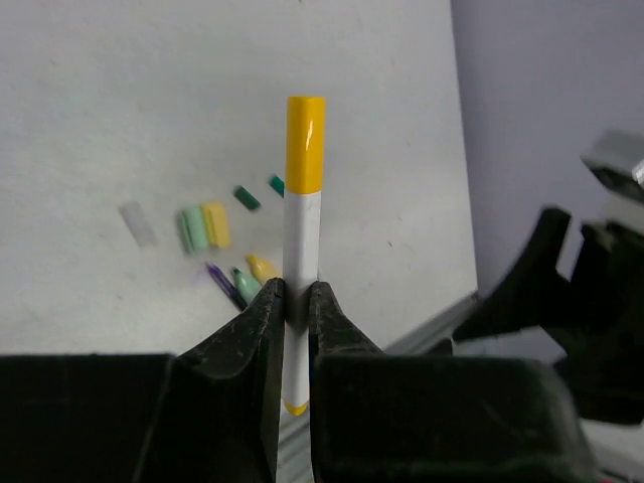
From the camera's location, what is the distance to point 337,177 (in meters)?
0.522

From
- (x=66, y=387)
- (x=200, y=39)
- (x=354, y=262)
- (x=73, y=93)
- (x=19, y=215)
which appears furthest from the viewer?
(x=354, y=262)

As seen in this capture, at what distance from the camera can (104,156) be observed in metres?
0.330

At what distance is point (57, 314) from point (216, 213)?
157 mm

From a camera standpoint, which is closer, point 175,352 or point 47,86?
point 47,86

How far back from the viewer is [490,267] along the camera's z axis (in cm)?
81.7

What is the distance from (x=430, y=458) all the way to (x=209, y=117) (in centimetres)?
40.9

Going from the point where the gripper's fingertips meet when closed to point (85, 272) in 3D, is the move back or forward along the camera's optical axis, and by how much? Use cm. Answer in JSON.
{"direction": "forward", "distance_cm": 17.2}

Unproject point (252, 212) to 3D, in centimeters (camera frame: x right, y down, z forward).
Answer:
(-6.8, -3.5, 43.2)

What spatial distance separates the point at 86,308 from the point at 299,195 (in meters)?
0.275

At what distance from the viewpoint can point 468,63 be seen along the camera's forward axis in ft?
2.484

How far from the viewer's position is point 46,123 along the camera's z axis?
0.991 feet

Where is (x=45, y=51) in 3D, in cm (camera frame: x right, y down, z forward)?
(-20.7, -14.9, 30.1)

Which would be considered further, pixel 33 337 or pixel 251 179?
pixel 251 179

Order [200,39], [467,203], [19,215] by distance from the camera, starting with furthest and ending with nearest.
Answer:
[467,203]
[200,39]
[19,215]

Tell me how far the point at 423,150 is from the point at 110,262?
51.3 cm

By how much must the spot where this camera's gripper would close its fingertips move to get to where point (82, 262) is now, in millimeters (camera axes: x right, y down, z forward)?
(-184, -3, 170)

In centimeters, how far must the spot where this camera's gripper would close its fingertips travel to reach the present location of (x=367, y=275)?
42.7

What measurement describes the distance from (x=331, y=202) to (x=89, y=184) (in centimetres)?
28.4

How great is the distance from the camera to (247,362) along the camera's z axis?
0.074m

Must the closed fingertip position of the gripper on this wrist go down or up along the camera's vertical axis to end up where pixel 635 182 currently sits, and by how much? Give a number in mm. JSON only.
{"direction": "up", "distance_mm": 52}

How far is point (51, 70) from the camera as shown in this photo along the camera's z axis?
11.94 inches

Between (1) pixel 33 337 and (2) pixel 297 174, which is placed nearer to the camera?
(2) pixel 297 174

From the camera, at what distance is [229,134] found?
0.411 meters

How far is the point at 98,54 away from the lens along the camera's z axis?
0.325 meters

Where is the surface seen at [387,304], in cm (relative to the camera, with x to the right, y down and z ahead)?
(11.2, 9.0, 60.1)

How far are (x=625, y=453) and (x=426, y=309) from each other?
31.0cm
